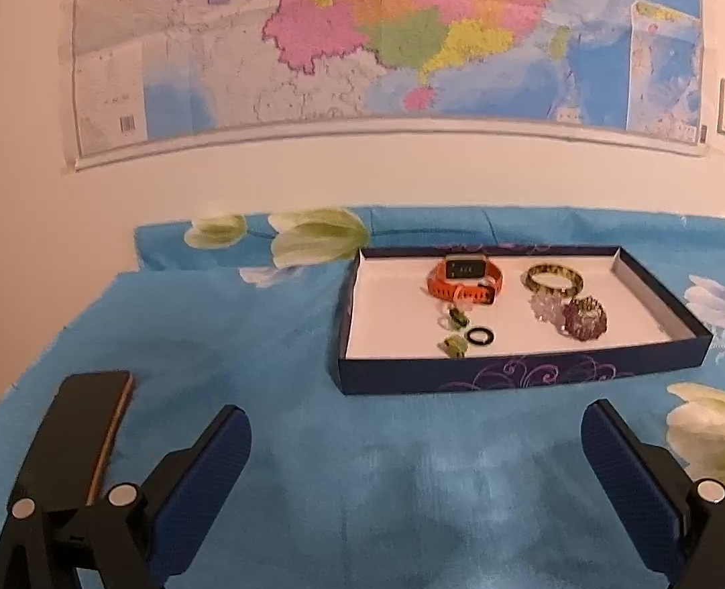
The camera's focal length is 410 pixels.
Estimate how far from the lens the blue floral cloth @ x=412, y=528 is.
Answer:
I'd say 18.4 cm.
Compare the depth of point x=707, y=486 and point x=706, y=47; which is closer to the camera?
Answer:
Closer: point x=707, y=486
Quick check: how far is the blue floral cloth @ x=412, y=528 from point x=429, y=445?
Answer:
Around 5.9 cm, point to point.
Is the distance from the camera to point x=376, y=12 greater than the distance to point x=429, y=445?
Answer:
yes
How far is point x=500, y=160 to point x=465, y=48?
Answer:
Straight line: 14.6 cm.
